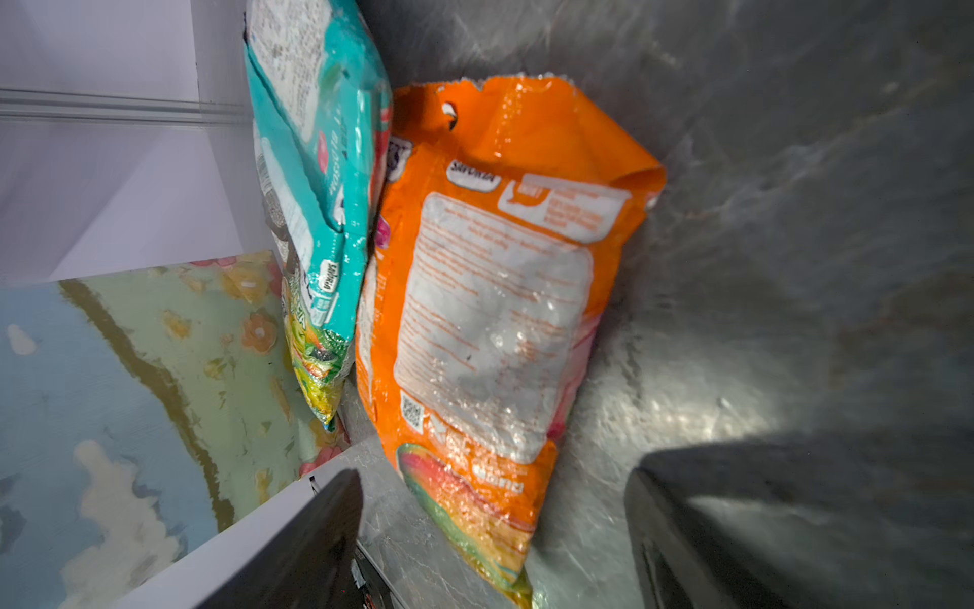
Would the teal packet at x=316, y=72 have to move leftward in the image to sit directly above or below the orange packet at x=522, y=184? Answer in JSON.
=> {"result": "no"}
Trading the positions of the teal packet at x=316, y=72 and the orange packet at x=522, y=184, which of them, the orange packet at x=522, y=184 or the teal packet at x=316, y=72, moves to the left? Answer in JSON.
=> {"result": "the orange packet"}
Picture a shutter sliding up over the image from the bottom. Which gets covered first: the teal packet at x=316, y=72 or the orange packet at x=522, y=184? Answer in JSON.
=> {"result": "the orange packet"}
